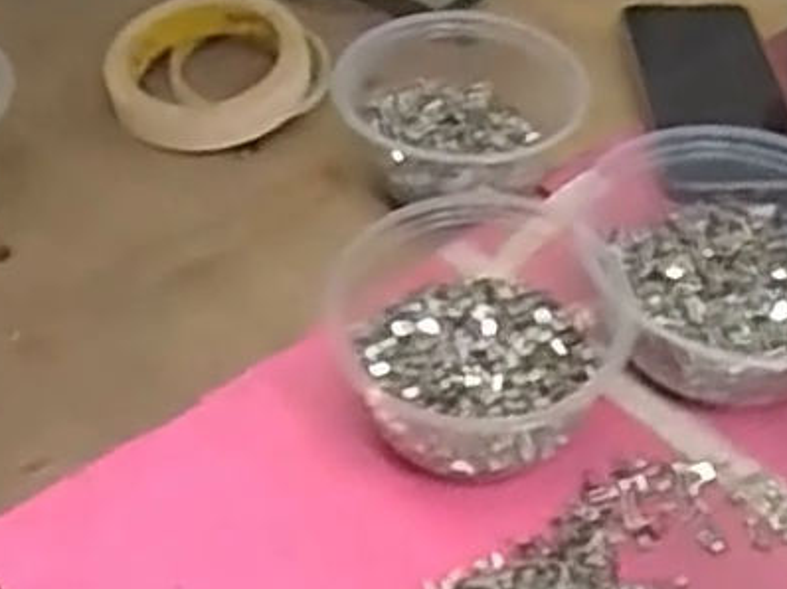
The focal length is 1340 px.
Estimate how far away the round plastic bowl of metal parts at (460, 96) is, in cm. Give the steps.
Endpoints: (329, 97), (591, 97)
Real span ≈ 12.7 cm
Span in the image = 591 - 329 = 262 px
Distance = focal length × real span / span in the image = 1340 × 12.7 / 262 = 65.0 cm
